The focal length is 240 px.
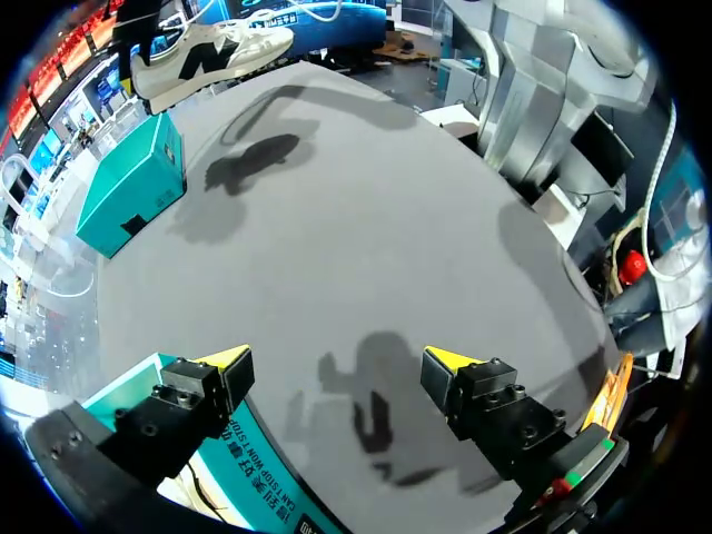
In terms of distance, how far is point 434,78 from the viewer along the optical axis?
2176mm

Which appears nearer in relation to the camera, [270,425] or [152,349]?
[270,425]

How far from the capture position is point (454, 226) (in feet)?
1.17

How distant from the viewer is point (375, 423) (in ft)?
0.81

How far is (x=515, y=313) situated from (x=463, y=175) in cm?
27.9

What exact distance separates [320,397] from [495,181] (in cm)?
49.8

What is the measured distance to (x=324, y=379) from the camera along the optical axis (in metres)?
0.28

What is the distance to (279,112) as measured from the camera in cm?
54.2

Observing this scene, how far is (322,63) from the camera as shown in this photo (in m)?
2.33

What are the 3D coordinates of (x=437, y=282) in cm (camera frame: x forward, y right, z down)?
(32.0, 12.9, 2.5)

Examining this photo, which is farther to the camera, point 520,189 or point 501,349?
point 520,189

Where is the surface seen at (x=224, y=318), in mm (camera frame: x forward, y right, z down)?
(315, -186, 82)

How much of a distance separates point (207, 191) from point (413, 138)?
0.47 m

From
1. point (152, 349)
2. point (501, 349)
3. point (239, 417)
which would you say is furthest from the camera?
point (152, 349)

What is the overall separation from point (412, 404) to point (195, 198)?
0.56 meters

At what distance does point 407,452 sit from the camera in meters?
0.23

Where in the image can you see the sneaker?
(206, 50)

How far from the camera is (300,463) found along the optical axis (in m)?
0.22
